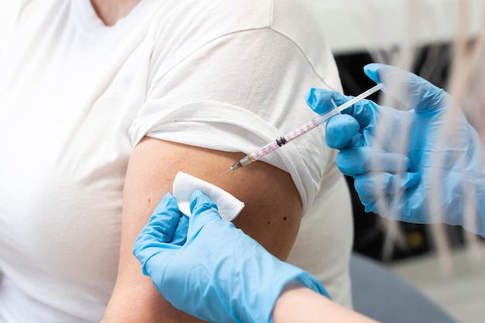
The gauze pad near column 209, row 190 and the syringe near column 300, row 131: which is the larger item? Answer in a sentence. Between the gauze pad near column 209, row 190 and the syringe near column 300, row 131, the physically larger object is the syringe.
